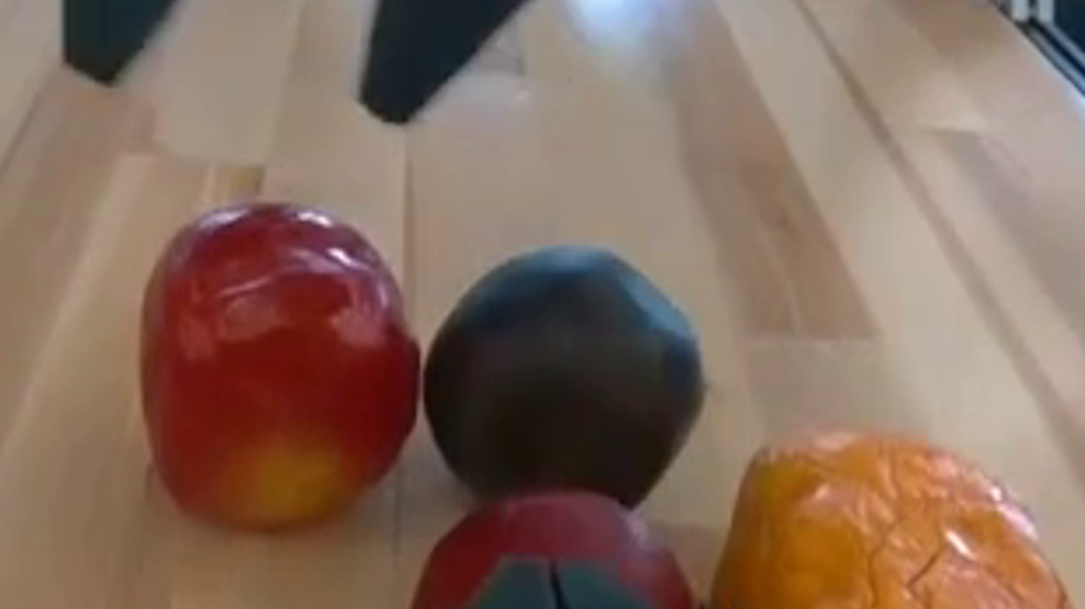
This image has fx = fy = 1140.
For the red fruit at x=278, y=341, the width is fifty-four millimetres.
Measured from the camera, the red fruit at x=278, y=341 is two hundred eleven millimetres away.
